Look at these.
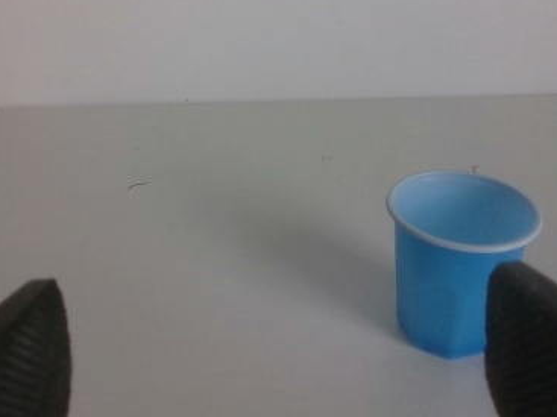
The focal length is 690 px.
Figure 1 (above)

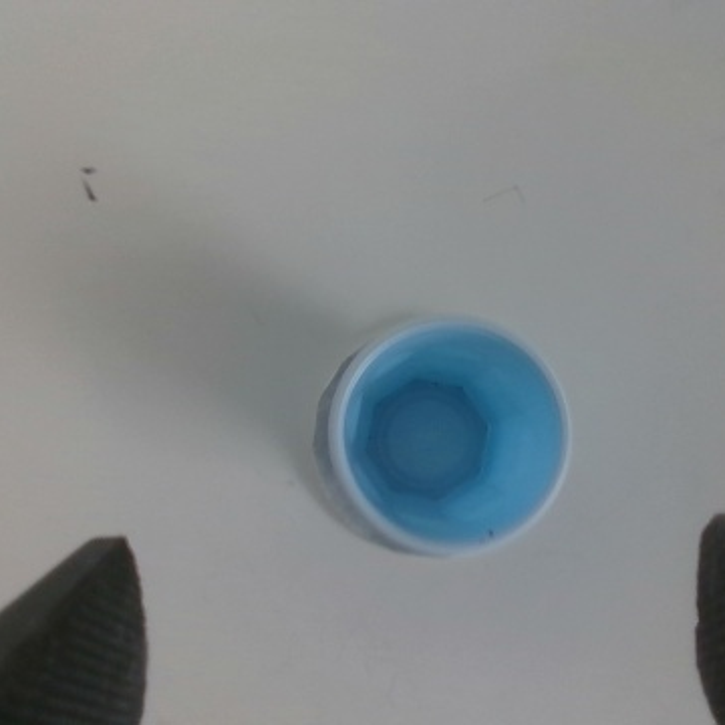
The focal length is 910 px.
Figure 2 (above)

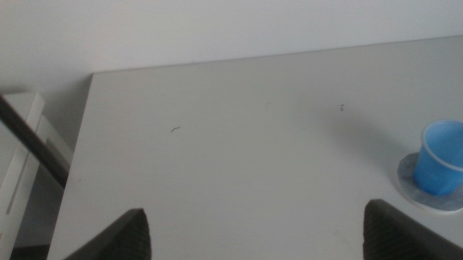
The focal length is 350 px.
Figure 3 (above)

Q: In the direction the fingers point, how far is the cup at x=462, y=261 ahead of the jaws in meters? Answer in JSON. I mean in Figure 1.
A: {"estimate_m": 0.167}
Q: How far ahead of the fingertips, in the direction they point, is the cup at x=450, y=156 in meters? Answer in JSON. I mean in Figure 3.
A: {"estimate_m": 0.265}
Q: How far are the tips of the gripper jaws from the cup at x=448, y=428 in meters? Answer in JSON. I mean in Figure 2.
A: {"estimate_m": 0.226}
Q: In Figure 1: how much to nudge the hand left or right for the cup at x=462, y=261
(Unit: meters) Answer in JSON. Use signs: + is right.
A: {"right_m": 0.086}
